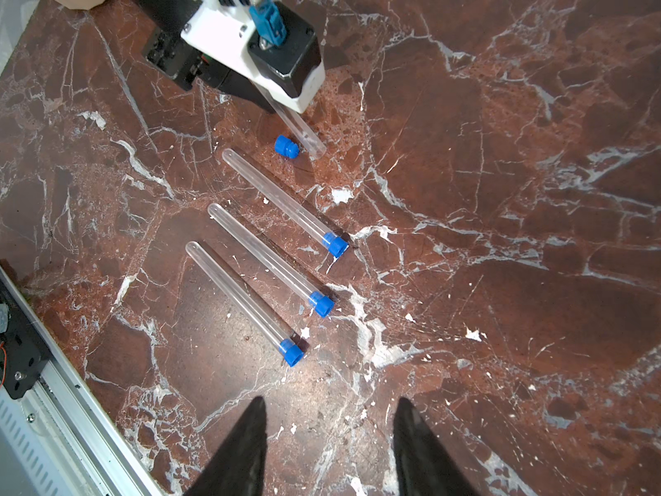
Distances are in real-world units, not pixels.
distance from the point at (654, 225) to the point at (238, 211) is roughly 13.4 inches
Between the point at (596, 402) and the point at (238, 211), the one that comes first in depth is the point at (596, 402).
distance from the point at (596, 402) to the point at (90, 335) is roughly 19.3 inches
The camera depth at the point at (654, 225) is 8.0 inches.
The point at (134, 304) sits 12.4 inches from the camera.
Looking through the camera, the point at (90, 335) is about 12.8 inches away.
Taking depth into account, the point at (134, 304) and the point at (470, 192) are 14.3 inches apart.
